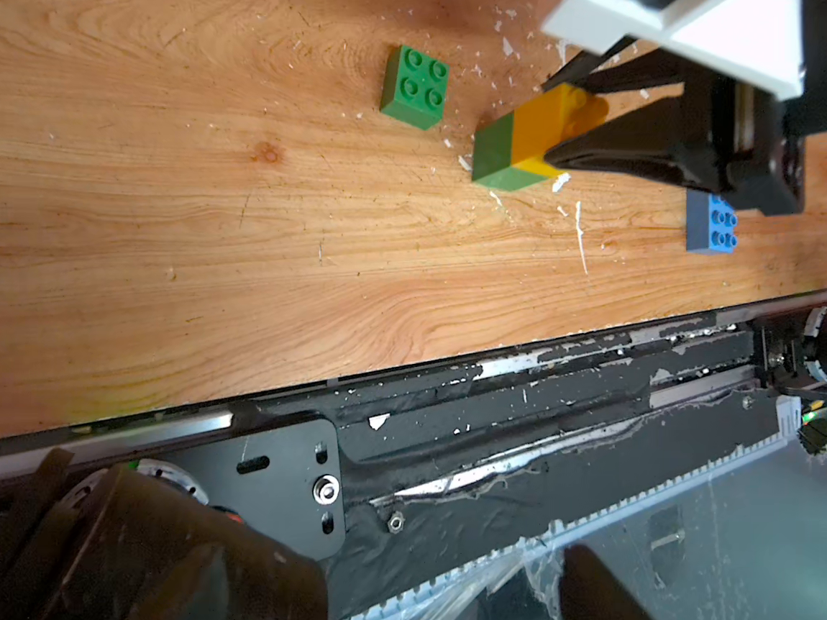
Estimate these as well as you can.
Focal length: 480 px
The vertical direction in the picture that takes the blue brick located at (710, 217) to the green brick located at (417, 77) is up.
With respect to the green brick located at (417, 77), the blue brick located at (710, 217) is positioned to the right in the frame.
